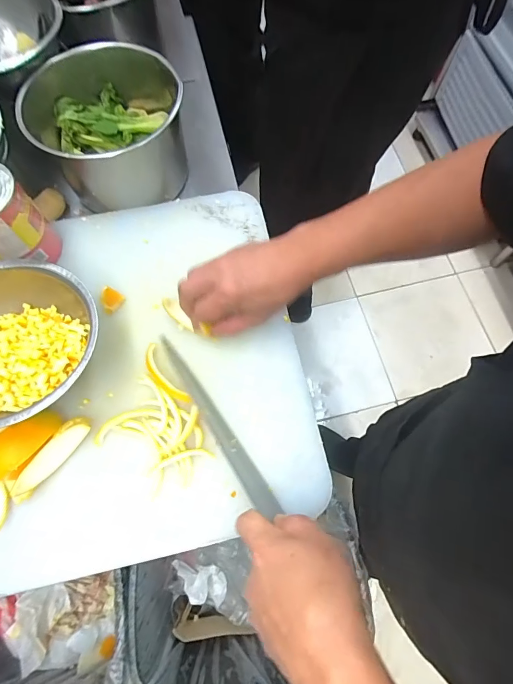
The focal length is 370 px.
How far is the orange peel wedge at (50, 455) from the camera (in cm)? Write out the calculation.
Edges: (86, 420), (12, 501)
Real size ≈ 10.5 cm
Apparent size = √((86 - 12)² + (501 - 420)²) = 110 px
Distance = focal length · real size / apparent size = 370 · 10.5 / 110 = 35.3 cm
